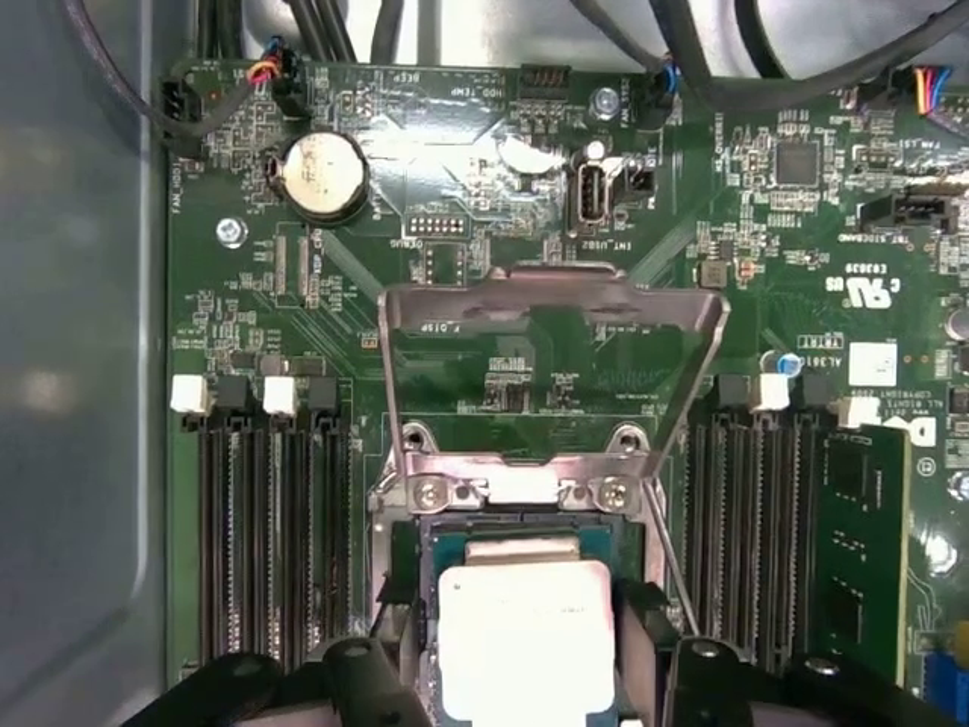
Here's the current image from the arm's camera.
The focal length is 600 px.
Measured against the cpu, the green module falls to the right in the image.
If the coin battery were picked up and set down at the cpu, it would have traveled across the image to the right.
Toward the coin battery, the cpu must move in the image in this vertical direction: up.
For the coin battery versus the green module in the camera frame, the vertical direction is up.
